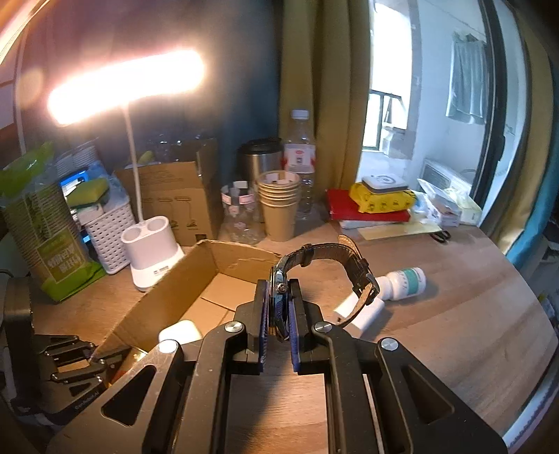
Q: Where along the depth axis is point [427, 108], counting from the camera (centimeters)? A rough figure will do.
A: 158 centimeters
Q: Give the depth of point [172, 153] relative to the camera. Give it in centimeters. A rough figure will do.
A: 35 centimeters
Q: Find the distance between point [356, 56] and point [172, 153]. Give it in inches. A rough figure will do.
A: 16 inches
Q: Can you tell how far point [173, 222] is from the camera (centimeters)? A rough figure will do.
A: 36 centimeters
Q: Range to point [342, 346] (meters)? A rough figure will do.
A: 0.07 meters
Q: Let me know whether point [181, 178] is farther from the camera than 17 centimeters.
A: yep
